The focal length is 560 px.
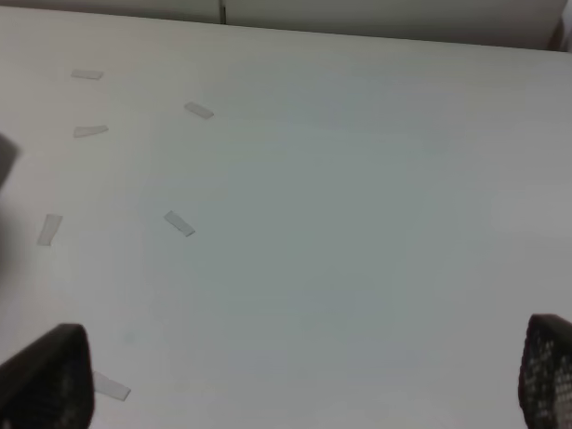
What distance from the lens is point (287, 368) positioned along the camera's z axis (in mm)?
381

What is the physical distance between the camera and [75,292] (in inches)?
16.43

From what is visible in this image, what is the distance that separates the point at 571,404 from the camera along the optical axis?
0.347ft

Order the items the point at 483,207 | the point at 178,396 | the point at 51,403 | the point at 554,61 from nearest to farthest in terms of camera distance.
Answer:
1. the point at 51,403
2. the point at 178,396
3. the point at 483,207
4. the point at 554,61

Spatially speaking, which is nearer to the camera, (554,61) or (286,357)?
(286,357)

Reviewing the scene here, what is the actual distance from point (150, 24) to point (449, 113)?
0.357m

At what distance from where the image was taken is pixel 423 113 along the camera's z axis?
0.589 meters

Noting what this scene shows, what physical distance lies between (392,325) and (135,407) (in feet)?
0.602

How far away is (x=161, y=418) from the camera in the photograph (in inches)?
13.93

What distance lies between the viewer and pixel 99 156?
519mm

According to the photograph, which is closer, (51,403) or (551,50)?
(51,403)

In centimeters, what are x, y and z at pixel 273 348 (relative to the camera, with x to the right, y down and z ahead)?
(-0.8, 9.3, 39.2)

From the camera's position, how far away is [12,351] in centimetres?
38.2

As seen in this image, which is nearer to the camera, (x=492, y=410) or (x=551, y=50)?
(x=492, y=410)

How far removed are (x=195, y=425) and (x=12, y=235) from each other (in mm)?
219

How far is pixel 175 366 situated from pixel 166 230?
124 mm

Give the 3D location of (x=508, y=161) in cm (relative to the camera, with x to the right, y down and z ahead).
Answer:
(21.3, -5.1, 54.5)

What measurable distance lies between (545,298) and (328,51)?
36.8cm

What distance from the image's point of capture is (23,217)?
465mm

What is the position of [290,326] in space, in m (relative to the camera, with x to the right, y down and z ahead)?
(0.003, 0.080, 0.405)

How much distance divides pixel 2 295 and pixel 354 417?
0.860 feet

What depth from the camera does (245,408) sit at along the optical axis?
361 mm

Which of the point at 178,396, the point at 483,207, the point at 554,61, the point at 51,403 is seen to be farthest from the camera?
the point at 554,61
